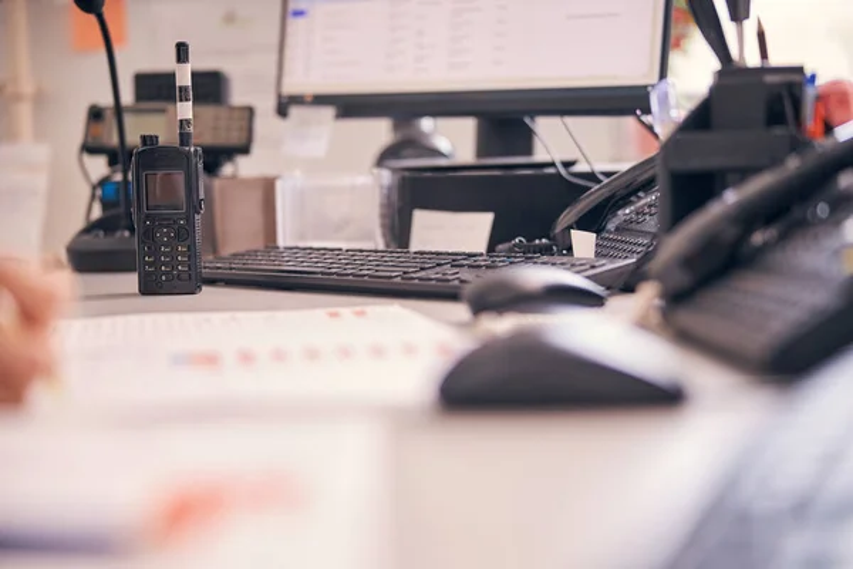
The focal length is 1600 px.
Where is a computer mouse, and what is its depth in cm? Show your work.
Pixel: (565, 369)
Edges: (445, 377), (676, 363)
Span in the image = √((676 − 445)² + (377 − 363)²) = 231 px
True span ≈ 12.6 cm
Depth = focal length × true span ÷ span in the image = 1600 × 12.6 ÷ 231 = 87.3 cm
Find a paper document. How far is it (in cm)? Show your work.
Pixel: (250, 362)
Edges: (37, 391), (464, 349)
Span in the image = √((464 − 37)² + (391 − 349)²) = 429 px
True span ≈ 26.6 cm
Depth = focal length × true span ÷ span in the image = 1600 × 26.6 ÷ 429 = 99.2 cm
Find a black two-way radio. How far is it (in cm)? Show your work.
Pixel: (171, 201)
Edges: (165, 292), (179, 41)
Span in the image = √((179 − 165)² + (292 − 41)²) = 251 px
True span ≈ 21.4 cm
Depth = focal length × true span ÷ span in the image = 1600 × 21.4 ÷ 251 = 136.4 cm
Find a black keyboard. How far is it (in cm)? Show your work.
Pixel: (391, 269)
Edges: (204, 269), (630, 269)
Span in the image = 630 − 204 = 426 px
True span ≈ 37.0 cm
Depth = focal length × true span ÷ span in the image = 1600 × 37.0 ÷ 426 = 139.0 cm
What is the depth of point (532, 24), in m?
1.764
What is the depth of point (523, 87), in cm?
176.3
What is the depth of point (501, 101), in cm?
178.3
